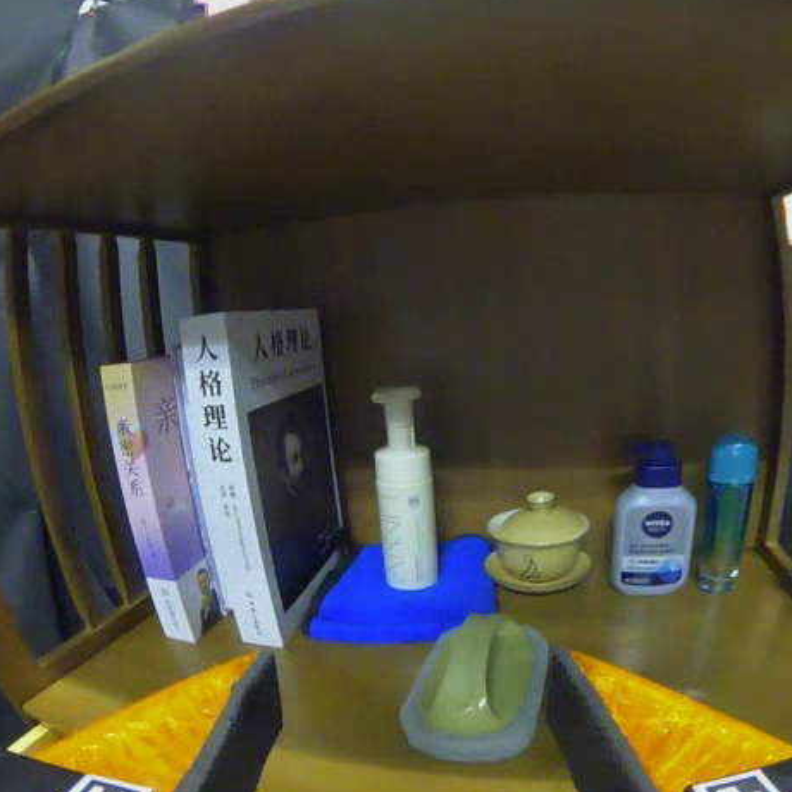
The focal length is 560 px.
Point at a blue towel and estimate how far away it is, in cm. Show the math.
Pixel: (365, 612)
Edges: (321, 602), (492, 584)
Span in pixels = √((492 - 321)² + (602 - 584)²) = 172 px
True span ≈ 12.8 cm
Depth = focal length · true span / span in pixels = 560 · 12.8 / 172 = 41.7 cm
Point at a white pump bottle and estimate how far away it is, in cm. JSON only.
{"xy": [403, 462], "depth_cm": 41.5}
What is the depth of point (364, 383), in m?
0.509
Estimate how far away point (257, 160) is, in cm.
28.3
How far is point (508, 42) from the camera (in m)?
0.157
